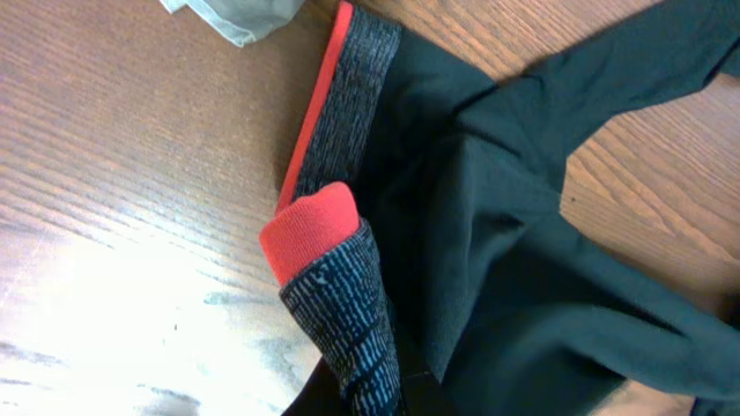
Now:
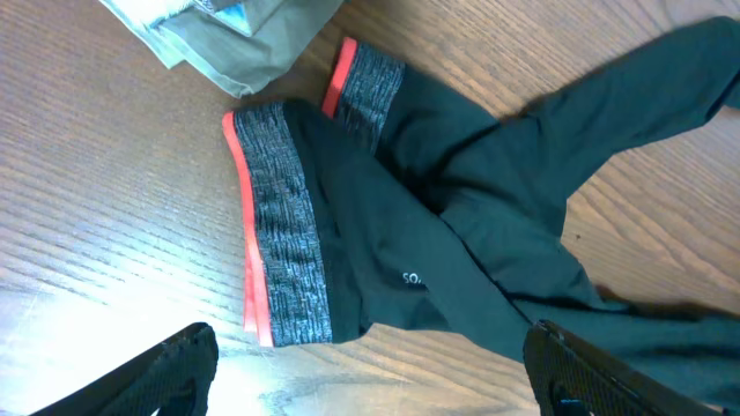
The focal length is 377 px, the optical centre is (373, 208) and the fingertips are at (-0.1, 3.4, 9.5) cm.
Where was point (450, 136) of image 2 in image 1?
[449, 99]
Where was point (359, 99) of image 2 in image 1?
[356, 64]
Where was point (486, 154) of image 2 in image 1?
[488, 111]
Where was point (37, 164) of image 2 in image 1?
[40, 105]
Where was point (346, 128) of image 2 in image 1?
[344, 93]
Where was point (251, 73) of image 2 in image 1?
[254, 20]
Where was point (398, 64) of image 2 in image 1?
[394, 27]
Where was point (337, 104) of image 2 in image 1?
[335, 67]
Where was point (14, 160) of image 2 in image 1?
[17, 99]
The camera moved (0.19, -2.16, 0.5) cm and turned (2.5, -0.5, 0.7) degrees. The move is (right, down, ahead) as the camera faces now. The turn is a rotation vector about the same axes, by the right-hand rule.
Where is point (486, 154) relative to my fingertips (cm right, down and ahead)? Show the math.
In image 1: (488, 111)
Lens distortion: small
Without the rotation = (488, 111) rotated by (-2.5, 0.5, -0.7) degrees = (489, 127)
Disparity in y = 127 - 154 = -27 px
Pixels from centre = 127 - 208 = -81 px
Depth = (focal length * move down - pixels from centre * move ahead) / disparity = (377 * (-2.16) - (-81) * 0.5) / (-27) = (-814.32 - (-40.5)) / (-27) = -773.82 / (-27) = 28.7 cm
Right of the camera = (x - centre x) * depth / focal length = (486 - 373) * 28.7 / 377 = 8.6 cm
Down from the camera = (y - centre y) * depth / focal length = (154 - 208) * 28.7 / 377 = -4.1 cm
From the fingertips = (right, down, depth) - fingertips = (8.6, -4.1, 28.7) - (-0.1, 3.4, 9.5) = (8.7, -7.5, 19.2) cm
Between the fingers? no
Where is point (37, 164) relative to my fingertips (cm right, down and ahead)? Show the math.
In image 1: (40, 105)
Lens distortion: small
Without the rotation = (40, 105) rotated by (-2.5, 0.5, -0.7) degrees = (48, 127)
Disparity in y = 127 - 164 = -37 px
Pixels from centre = 127 - 208 = -81 px
Depth = (focal length * move down - pixels from centre * move ahead) / disparity = (377 * (-2.16) - (-81) * 0.5) / (-37) = (-814.32 - (-40.5)) / (-37) = -773.82 / (-37) = 20.9 cm
Right of the camera ~ -18.9 cm
Down from the camera ~ -2.5 cm
From the fingertips = (right, down, depth) - fingertips = (-18.9, -2.5, 20.9) - (-0.1, 3.4, 9.5) = (-18.8, -5.9, 11.4) cm
Between the fingers? no
